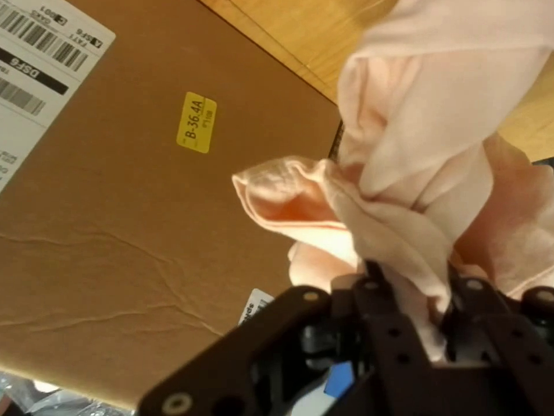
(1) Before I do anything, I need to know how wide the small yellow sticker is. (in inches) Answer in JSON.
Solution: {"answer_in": 1.1}
